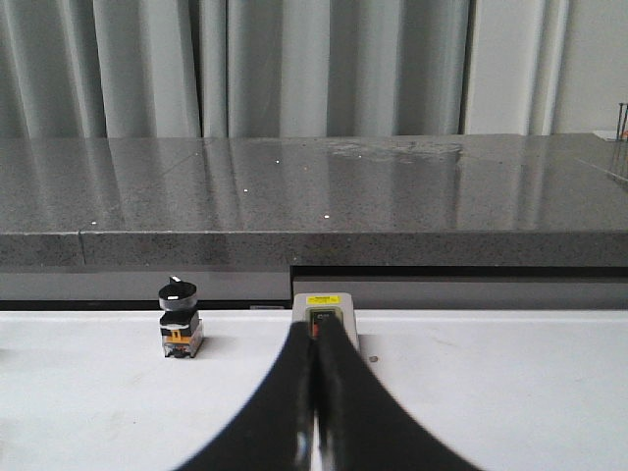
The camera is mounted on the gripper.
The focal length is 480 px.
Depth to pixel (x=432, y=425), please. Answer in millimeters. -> 375 mm
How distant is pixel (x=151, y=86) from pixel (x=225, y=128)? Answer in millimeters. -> 184 mm
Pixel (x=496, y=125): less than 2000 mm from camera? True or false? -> True
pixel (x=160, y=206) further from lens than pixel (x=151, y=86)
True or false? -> False
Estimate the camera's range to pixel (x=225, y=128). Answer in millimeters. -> 1115 mm
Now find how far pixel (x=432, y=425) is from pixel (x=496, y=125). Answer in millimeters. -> 867 mm
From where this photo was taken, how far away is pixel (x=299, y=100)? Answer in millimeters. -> 1120 mm
